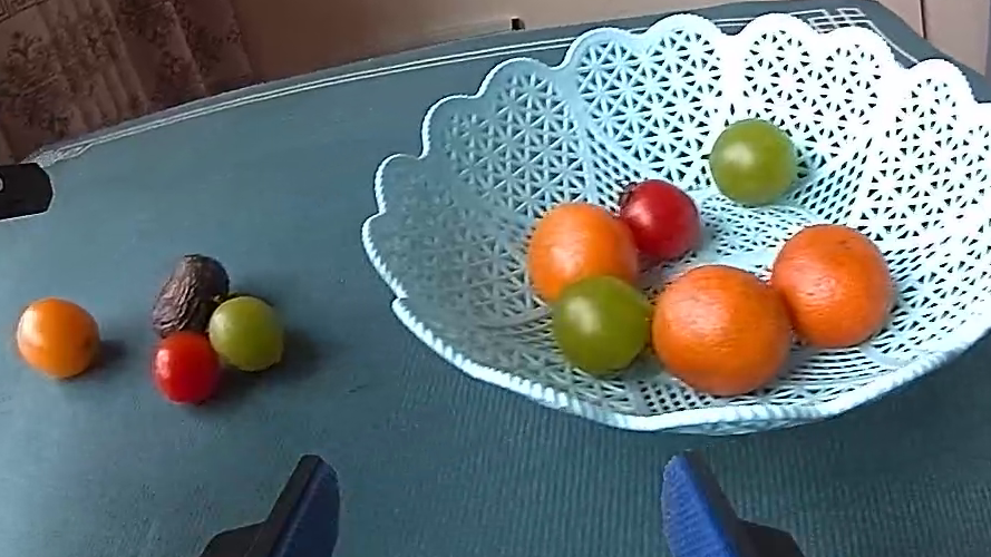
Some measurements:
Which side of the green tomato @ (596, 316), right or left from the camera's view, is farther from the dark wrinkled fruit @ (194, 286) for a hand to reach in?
Right.
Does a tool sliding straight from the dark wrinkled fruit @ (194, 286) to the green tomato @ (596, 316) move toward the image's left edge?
No.
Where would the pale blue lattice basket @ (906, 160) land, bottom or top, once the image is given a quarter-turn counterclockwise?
Top.
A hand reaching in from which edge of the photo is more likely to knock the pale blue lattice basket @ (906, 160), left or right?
Right.
